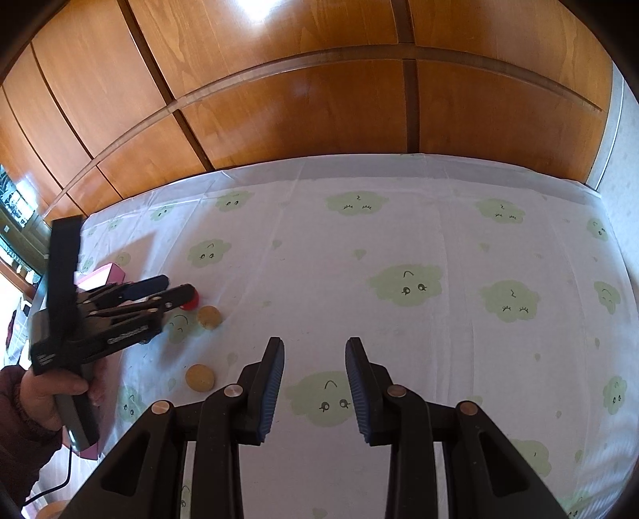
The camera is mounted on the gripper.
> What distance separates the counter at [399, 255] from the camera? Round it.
About 22 cm.
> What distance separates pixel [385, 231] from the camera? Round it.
About 24 cm.
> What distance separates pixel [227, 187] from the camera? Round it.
About 36 cm.
